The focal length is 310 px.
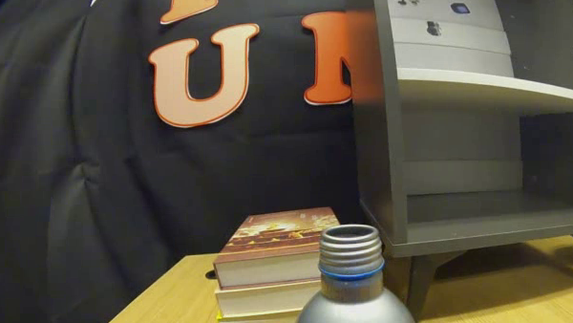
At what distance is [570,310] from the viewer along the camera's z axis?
217 millimetres

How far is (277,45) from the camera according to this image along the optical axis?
76.4 centimetres

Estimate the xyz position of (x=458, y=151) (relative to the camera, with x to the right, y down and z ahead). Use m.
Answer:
(0.313, -0.035, 0.503)

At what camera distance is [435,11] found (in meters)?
0.554

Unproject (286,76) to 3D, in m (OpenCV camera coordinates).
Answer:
(-0.010, -0.245, 0.756)

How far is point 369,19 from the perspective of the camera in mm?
330

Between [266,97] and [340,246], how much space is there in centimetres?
69.8

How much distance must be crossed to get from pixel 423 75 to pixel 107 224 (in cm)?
86.2

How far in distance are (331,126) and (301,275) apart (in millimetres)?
470

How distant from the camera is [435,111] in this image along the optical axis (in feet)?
1.674

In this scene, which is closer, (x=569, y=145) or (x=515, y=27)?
(x=569, y=145)

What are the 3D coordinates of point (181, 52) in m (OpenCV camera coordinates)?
(-0.315, -0.374, 0.810)

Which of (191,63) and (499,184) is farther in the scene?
(191,63)

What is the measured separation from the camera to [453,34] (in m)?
0.537

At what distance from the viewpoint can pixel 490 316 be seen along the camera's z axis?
26.6cm

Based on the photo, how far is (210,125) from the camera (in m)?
0.793

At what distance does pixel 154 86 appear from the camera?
825 millimetres

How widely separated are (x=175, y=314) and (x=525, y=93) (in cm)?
61.8

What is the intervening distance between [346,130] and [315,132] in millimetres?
73

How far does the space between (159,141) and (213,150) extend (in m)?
0.183

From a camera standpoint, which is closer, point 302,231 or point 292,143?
point 302,231

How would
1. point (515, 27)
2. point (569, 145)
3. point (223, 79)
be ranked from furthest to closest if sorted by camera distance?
point (223, 79) > point (515, 27) > point (569, 145)

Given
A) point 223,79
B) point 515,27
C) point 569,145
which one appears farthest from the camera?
point 223,79
